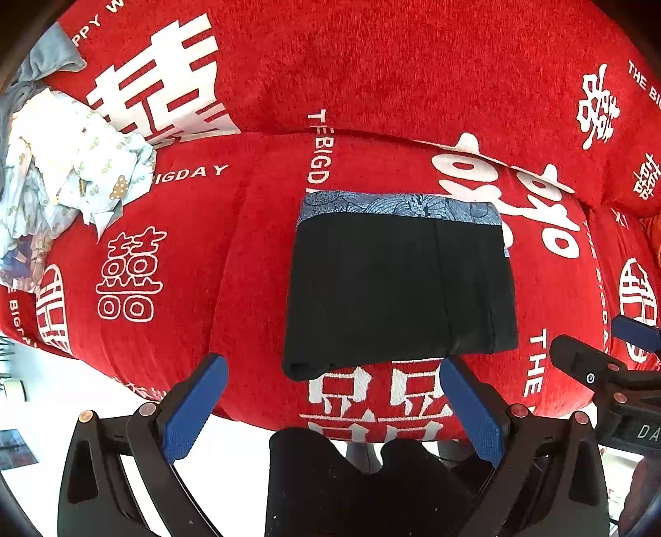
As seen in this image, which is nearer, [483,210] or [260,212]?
[483,210]

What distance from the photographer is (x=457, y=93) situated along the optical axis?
294 mm

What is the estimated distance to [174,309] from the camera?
0.404m

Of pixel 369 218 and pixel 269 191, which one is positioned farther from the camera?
pixel 269 191

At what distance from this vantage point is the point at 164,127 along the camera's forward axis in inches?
16.99

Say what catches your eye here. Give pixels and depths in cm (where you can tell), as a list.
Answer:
- crumpled pale laundry (66, 165)
- pants (398, 289): 29.9 cm
- red sofa cover (371, 74): 30.3 cm

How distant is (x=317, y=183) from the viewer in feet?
1.408

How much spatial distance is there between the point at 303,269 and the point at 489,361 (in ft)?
1.025

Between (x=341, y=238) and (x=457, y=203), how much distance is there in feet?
0.555

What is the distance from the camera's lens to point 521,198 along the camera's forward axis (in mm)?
374

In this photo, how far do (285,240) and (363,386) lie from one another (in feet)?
0.837

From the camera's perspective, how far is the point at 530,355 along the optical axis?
0.309 metres

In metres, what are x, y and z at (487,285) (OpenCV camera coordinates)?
(0.196, 0.010, 0.278)

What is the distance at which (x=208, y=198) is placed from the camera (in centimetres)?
46.1

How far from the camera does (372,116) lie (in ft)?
1.228

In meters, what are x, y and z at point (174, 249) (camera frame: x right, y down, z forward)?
(-0.318, -0.056, 0.435)

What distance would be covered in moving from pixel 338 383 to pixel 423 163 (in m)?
0.403
